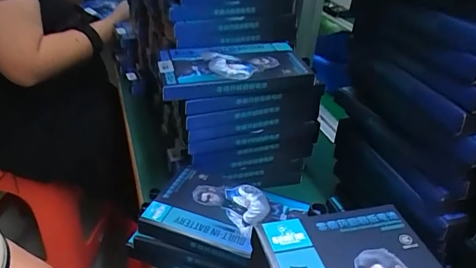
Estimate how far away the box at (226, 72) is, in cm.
45.2
